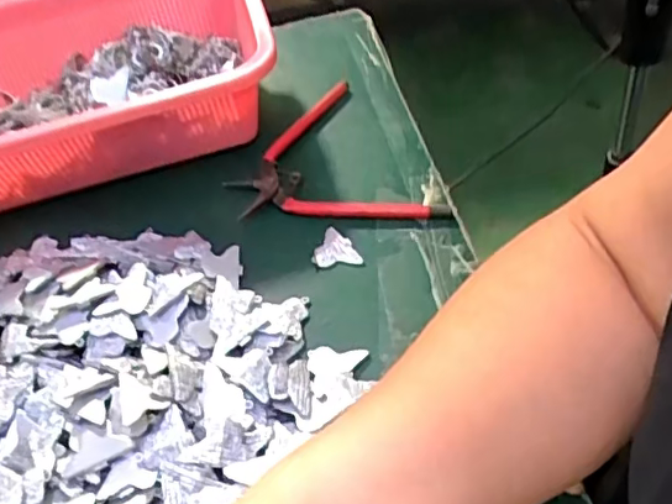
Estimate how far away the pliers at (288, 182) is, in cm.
47.5
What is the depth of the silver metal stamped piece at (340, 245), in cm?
42.6
